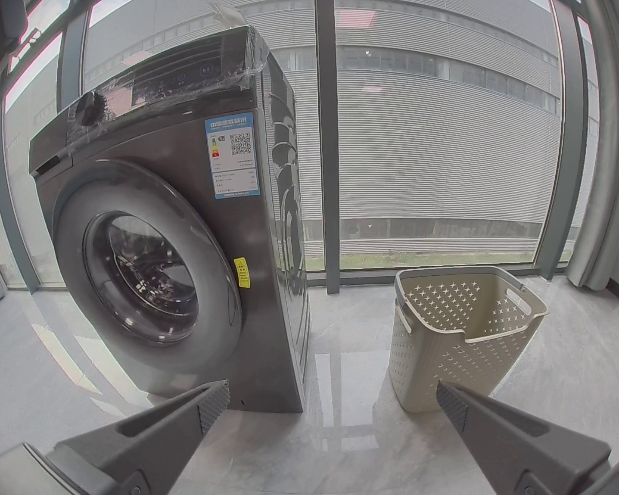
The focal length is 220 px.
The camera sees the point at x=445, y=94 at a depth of 798 mm.
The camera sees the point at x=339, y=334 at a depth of 837 mm.
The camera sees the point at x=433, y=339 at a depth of 368 mm.
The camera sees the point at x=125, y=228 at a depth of 363 mm.
